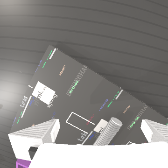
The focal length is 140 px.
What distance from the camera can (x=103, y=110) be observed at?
0.536ft

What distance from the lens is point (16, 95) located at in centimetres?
17.6

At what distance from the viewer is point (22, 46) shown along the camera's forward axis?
160mm

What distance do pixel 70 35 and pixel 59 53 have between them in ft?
0.09

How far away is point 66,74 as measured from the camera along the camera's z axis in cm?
15.6

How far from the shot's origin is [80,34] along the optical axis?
0.15 m

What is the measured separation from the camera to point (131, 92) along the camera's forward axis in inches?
6.58

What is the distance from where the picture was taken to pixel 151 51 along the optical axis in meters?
0.15

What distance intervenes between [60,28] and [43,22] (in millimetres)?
23

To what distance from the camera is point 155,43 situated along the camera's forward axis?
0.496 feet

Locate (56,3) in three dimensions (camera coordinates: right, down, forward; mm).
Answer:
(-34, -96, 146)

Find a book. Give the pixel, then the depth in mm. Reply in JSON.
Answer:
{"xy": [82, 103], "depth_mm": 163}

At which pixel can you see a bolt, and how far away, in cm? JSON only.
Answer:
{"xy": [108, 132], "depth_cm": 15.0}

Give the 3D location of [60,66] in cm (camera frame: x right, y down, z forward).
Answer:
(-2.7, -2.0, 15.3)
